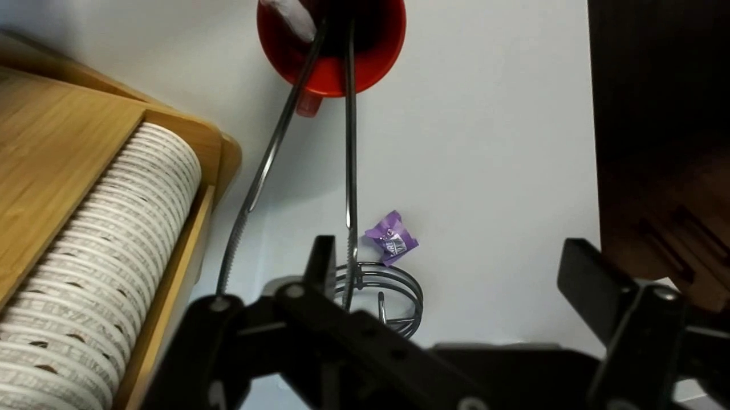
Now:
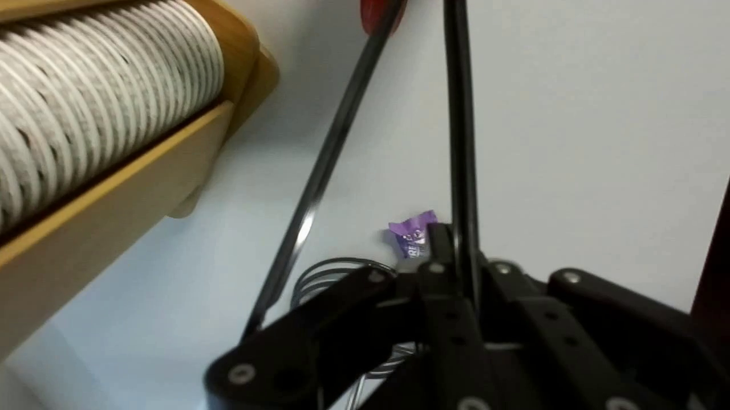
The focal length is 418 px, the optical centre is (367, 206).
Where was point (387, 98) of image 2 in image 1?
[333, 137]
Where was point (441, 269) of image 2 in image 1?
on the gripper
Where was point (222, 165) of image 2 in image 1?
[210, 231]
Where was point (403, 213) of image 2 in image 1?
[374, 219]
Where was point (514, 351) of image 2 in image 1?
on the gripper
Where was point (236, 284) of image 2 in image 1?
hidden
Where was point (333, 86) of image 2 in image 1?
[286, 142]
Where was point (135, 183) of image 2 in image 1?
[182, 284]
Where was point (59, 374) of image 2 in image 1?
out of view
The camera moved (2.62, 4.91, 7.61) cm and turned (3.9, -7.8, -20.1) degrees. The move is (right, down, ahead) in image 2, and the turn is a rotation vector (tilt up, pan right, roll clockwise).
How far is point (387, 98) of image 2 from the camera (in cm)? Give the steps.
Same point in image 1: (333, 137)
Lens distortion: small
Corrected for the turn = (333, 137) rotated by (-3.9, 7.8, 20.1) degrees = (410, 168)
Shift in y = 168 - 98 = 70 px
Pixels from centre = 168 - 206 = -38 px
Depth = (focal length * move down - pixels from centre * move ahead) / shift = (418 * 4.91 - (-38) * 7.61) / 70 = (2052.38 - (-289.18)) / 70 = 2341.56 / 70 = 33.5 cm
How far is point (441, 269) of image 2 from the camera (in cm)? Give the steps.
Same point in image 1: it moves with the camera, so can't triangulate
Depth by eye ≈ 12.7 cm
